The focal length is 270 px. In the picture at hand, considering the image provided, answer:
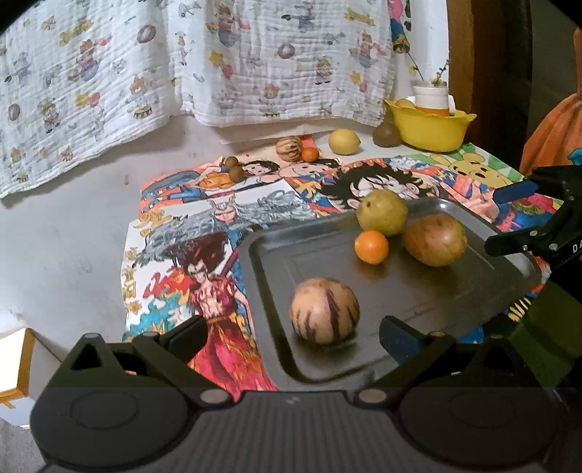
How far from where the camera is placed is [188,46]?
12.59 inches

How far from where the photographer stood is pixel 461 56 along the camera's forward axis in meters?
0.445

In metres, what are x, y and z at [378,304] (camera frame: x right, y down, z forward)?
(0.075, 0.047, 0.228)

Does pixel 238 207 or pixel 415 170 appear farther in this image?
pixel 415 170

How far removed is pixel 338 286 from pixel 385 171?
331mm

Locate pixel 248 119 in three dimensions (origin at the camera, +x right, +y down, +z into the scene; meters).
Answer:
(-0.082, -0.242, 0.448)

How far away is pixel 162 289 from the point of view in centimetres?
25.1

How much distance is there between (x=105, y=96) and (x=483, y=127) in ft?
2.952

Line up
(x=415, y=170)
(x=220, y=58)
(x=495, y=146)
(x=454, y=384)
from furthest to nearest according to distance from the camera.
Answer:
1. (x=495, y=146)
2. (x=415, y=170)
3. (x=220, y=58)
4. (x=454, y=384)

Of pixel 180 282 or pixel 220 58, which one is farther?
pixel 220 58

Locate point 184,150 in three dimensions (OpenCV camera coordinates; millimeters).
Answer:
(-218, -204, 481)

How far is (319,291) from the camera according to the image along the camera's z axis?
7.21 inches

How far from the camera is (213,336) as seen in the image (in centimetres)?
21.5

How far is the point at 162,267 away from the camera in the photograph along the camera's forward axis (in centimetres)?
26.7

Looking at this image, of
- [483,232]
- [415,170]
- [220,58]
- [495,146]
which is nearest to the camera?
[483,232]

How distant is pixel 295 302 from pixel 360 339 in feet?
0.205

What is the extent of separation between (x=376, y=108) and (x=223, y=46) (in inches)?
14.85

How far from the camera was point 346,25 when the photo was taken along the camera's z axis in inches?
16.01

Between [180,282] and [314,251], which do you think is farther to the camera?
[314,251]

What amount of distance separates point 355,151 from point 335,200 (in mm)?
230

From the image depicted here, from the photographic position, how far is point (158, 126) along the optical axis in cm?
39.9

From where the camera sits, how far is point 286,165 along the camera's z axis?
1.643 ft

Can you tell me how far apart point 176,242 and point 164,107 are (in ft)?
0.904
